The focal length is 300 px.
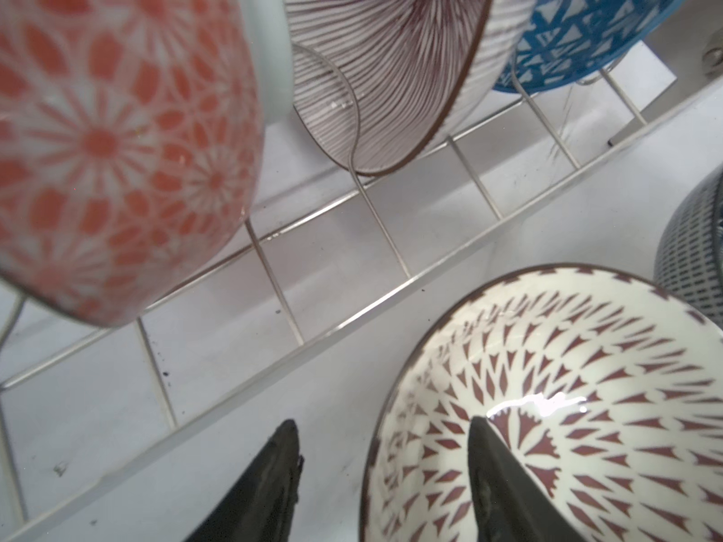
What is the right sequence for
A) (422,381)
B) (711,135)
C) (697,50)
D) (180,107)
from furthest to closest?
(711,135)
(697,50)
(422,381)
(180,107)

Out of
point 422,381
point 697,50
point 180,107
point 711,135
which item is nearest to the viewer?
point 180,107

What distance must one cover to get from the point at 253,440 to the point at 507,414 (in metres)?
0.100

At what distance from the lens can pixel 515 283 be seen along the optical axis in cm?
8.2

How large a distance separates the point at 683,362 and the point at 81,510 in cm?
20.9

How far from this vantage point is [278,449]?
0.082m

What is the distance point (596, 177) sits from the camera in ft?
0.502

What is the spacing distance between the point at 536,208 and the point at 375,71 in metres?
0.099

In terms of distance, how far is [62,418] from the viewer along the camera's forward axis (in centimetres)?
12.8

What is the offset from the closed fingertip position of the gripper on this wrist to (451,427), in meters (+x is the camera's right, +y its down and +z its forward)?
(0.026, 0.005, 0.015)

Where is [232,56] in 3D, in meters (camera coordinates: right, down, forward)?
(-0.022, -0.035, 0.054)

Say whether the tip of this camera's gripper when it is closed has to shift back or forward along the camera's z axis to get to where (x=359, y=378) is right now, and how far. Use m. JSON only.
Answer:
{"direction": "forward", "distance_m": 0.036}

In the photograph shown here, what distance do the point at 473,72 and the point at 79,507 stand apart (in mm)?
182

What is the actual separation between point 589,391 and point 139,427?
171mm

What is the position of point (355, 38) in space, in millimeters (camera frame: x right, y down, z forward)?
(-2, -88, 121)

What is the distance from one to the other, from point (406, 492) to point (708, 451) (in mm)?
91

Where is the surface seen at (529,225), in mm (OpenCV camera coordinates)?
(85, -22, 147)

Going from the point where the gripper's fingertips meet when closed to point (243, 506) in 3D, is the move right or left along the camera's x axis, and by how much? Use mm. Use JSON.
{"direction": "left", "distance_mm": 31}

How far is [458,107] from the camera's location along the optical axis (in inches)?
2.56

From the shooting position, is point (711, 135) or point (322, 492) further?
point (711, 135)

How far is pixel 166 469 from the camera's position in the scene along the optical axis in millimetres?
124

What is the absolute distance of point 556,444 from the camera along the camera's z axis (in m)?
0.111

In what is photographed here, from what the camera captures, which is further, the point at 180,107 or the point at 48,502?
the point at 48,502

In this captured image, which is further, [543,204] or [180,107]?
[543,204]

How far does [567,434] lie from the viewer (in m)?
0.110

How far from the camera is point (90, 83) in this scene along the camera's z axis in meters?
0.038

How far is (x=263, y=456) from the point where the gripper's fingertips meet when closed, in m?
0.035
